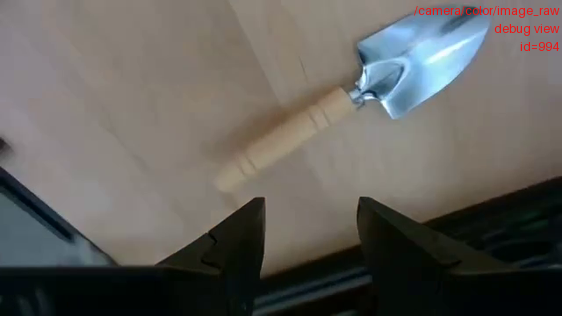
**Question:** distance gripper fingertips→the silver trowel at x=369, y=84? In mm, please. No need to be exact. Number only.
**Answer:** 88

